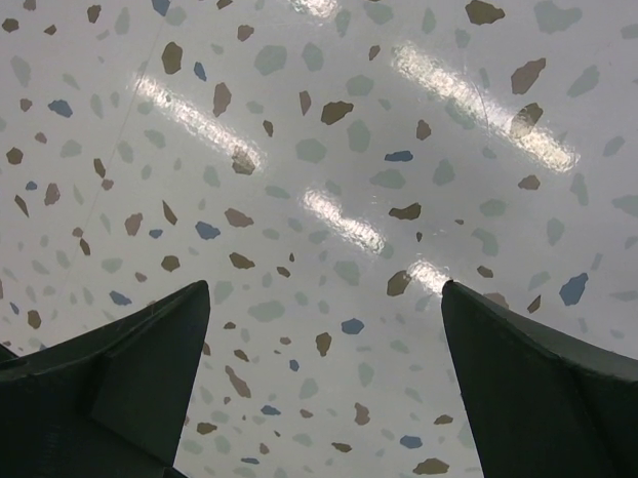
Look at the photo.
1. Estimate the distance between the camera and point (148, 87). [cm]
26.6 centimetres
2. Compare the depth of point (482, 399) and point (133, 189); which is closer to the camera?
Point (482, 399)
3. What's the distance to point (320, 380) from the camera position, in cm?
29.5 centimetres
4. Work out how far point (148, 87) is from point (170, 405). [cm]
22.2 centimetres
5. Less than 20 centimetres between the lens and point (170, 405)? Return a boolean.
True
